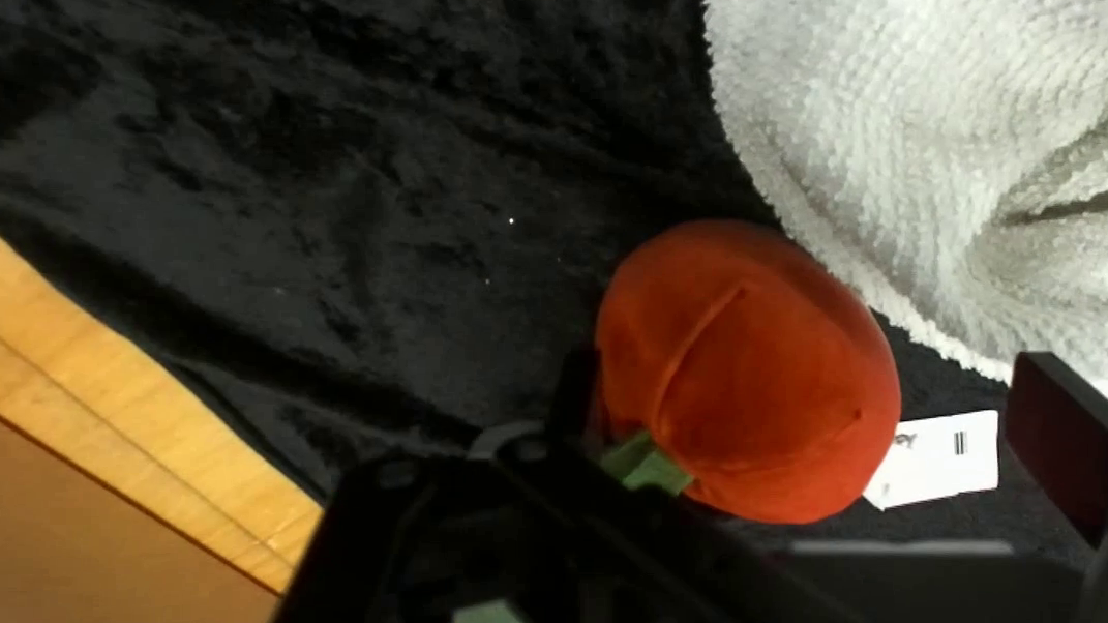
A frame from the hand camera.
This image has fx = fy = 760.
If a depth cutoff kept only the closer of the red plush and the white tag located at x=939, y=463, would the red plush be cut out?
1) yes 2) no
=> 2
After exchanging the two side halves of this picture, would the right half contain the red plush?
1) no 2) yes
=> 1
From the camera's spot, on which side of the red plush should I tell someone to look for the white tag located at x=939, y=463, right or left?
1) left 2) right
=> 2
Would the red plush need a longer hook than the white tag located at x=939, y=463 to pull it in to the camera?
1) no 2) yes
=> 1
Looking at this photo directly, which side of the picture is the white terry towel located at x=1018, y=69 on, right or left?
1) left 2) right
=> 2
